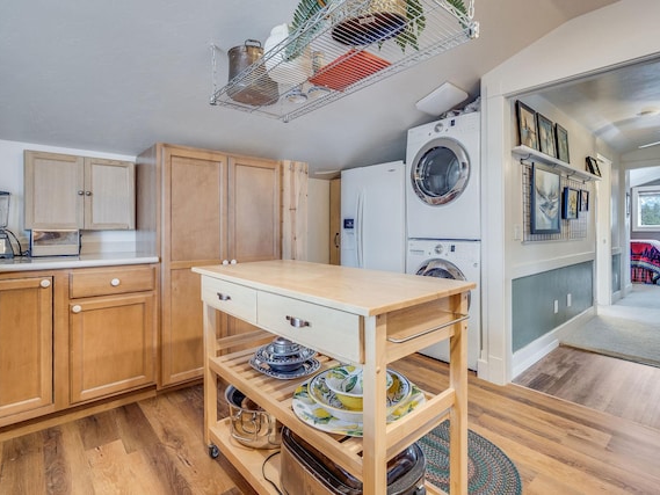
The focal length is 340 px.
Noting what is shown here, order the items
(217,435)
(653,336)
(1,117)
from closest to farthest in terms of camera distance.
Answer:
(217,435)
(1,117)
(653,336)

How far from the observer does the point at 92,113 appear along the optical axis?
7.06ft

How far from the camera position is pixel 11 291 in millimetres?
1878

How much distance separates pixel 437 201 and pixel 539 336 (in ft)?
4.95

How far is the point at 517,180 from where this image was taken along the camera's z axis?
2589 mm

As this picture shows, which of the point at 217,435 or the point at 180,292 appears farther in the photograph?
the point at 180,292

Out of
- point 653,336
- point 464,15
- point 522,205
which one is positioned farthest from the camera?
point 653,336

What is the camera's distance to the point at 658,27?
174 cm

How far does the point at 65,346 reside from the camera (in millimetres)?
2028

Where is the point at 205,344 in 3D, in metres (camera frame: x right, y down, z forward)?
(-0.60, 0.47, 1.70)

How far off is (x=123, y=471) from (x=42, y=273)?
44.7 inches

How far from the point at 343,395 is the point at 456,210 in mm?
1892

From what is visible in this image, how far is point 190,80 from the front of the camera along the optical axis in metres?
2.04

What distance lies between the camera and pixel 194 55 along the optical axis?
186 cm

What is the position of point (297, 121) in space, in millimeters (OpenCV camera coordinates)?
(-247, -985, 2693)

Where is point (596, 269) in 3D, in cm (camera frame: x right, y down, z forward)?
(354, 29, 441)

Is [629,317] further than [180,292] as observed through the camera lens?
Yes

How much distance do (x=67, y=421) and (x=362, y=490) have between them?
1.95 meters

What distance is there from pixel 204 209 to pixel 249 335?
1.03m

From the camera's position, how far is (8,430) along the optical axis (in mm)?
1934

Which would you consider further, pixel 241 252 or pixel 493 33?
pixel 241 252

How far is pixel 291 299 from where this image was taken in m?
1.13

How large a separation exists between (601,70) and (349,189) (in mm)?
2143
